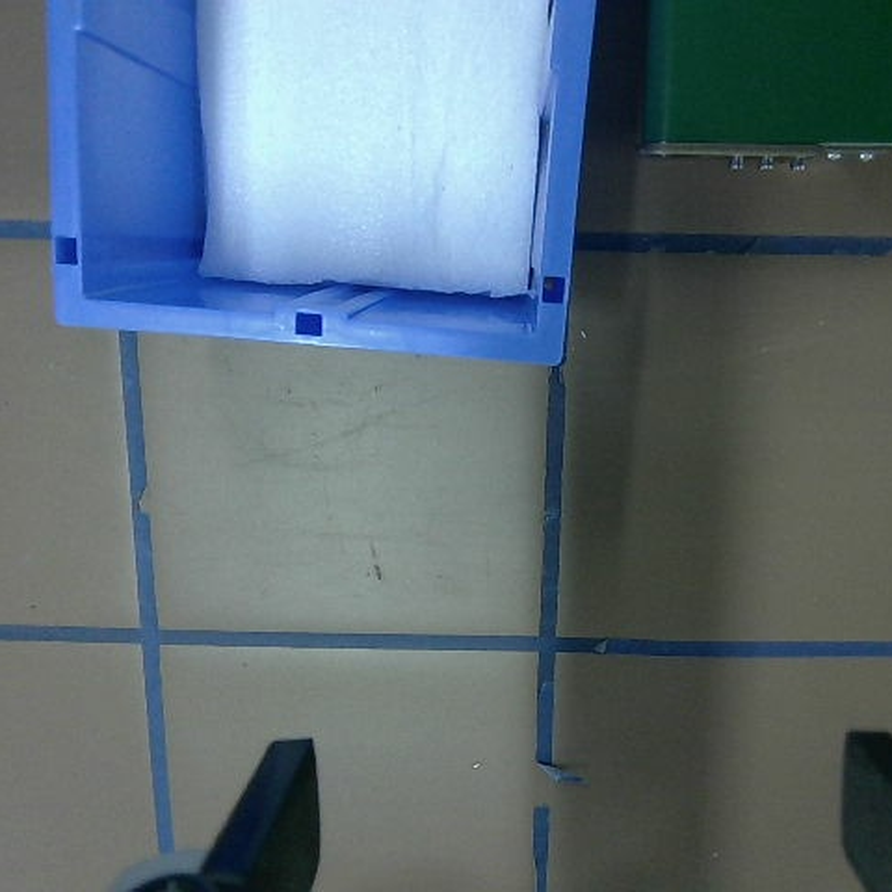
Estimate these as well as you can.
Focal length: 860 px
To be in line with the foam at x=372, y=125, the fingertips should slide 8.0 centimetres to the left.
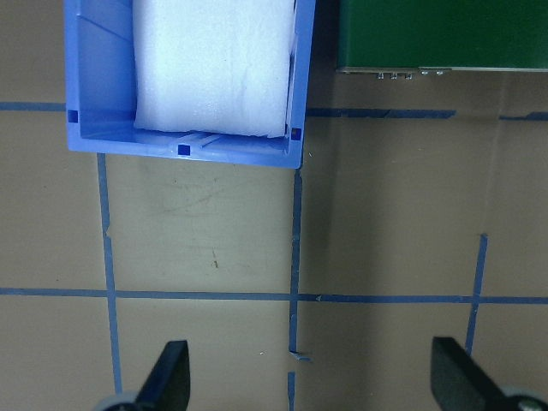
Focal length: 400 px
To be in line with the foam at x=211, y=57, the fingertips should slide 8.3 centimetres to the left.
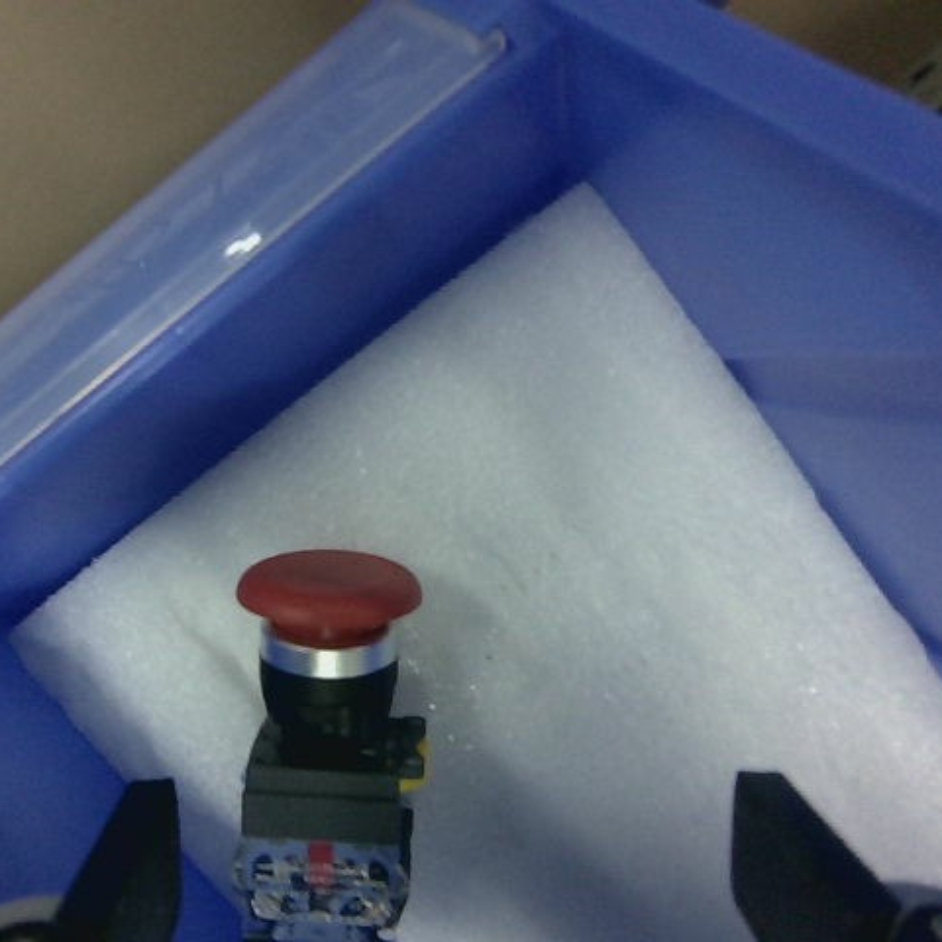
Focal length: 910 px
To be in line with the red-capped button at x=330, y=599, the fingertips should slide 2.2 centimetres to the left.
